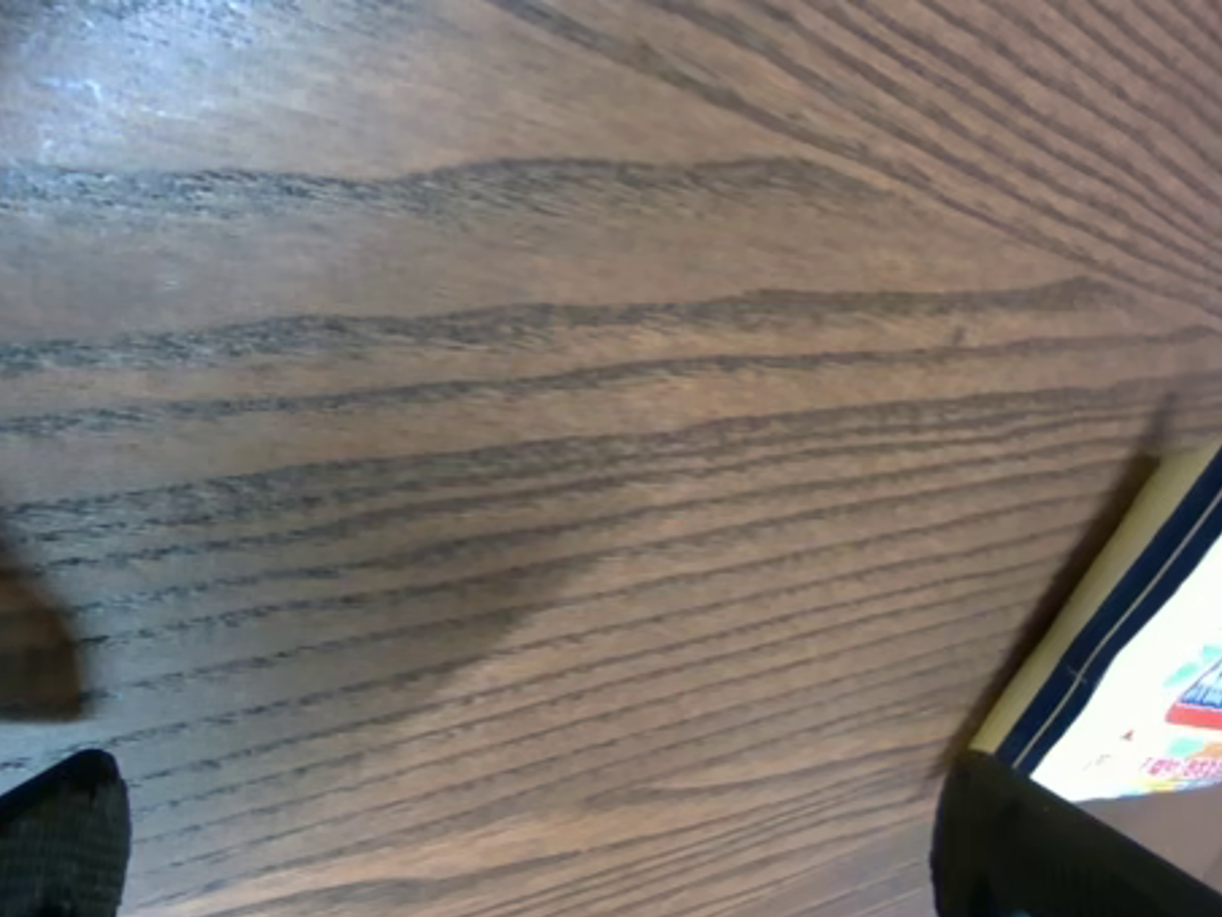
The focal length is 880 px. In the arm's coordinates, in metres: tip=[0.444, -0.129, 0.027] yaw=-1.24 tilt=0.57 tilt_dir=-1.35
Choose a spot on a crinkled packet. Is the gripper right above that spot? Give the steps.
Crinkled packet: at (1199, 647)
Where the gripper would land: (371, 626)
Offset right in the picture ≈ 0.238 m
Offset up in the picture ≈ -0.085 m
Picture right, in the arm's axes = (cos(yaw), sin(yaw)) = (cos(-1.24), sin(-1.24)) = (0.325, -0.946)
Picture up, in the arm's axes = (-sin(yaw), cos(yaw)) = (0.946, 0.325)
Move = offset right × picture right + offset up × picture up = 0.238 × (0.325, -0.946) + (-0.085) × (0.946, 0.325) = (-0.003, -0.253) m
Goal = tip + move = (0.444, -0.129) + (-0.003, -0.253) = (0.441, -0.382) m
Length of the move = √((-0.003)² + (-0.253)²) = 0.253 m
Lined up (within 0.02 m)? 0.253 ≥ 0.02, so no
